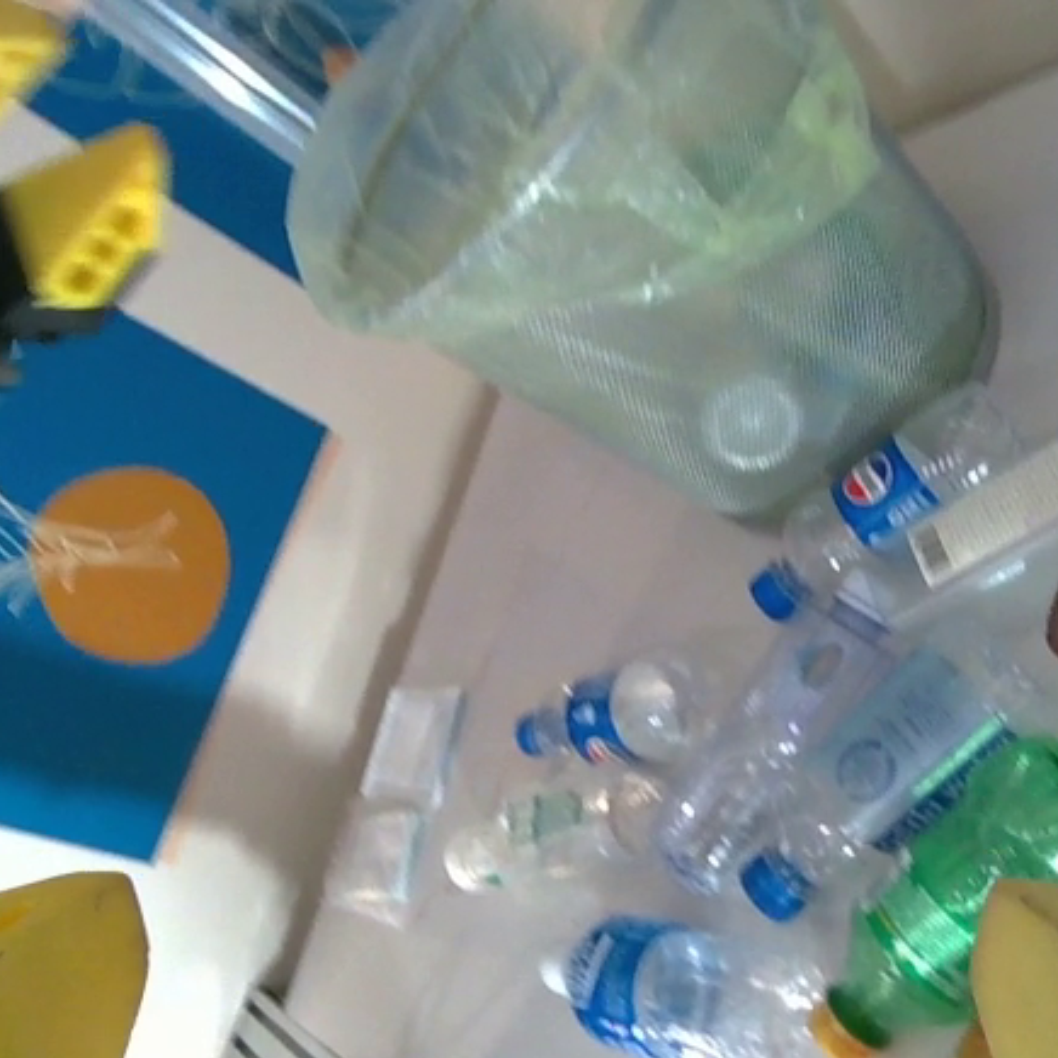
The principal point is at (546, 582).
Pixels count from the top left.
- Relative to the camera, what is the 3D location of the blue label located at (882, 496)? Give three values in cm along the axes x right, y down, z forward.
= (16.4, -4.2, 46.5)
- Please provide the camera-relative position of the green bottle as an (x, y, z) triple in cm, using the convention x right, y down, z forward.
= (17.9, 8.7, 34.9)
